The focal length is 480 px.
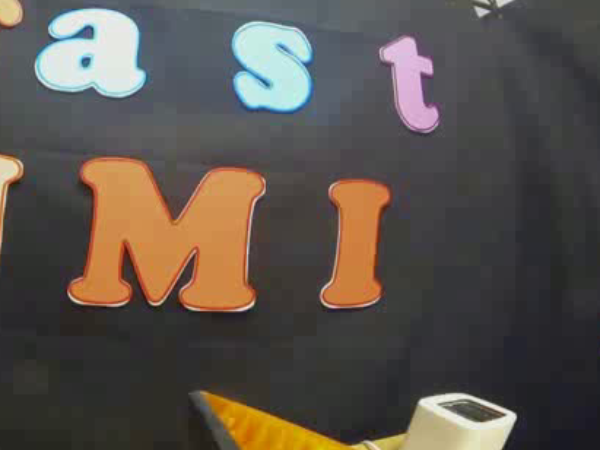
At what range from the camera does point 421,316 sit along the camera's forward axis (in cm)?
104.4

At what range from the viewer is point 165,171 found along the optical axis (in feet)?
2.649

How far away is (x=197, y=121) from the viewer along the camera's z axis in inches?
32.71

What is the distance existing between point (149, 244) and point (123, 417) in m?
0.397

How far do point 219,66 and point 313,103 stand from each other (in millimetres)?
206

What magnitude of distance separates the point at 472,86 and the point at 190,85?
29.19 inches

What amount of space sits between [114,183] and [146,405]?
49.4 centimetres

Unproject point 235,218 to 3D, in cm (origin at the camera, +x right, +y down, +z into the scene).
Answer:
(-11.9, -1.4, 86.1)

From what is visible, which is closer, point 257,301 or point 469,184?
point 257,301

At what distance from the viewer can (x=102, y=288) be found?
76.8cm

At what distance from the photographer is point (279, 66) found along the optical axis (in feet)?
2.945

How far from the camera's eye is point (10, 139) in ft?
2.262

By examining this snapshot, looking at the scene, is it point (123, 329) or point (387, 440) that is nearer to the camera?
point (123, 329)

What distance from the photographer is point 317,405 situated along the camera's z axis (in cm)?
94.8

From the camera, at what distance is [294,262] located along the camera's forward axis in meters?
0.906

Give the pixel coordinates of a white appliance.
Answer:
[460,430]

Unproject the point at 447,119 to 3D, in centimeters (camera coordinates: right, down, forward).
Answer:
(37.6, -25.9, 107.2)

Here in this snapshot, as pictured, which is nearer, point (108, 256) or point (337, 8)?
point (108, 256)
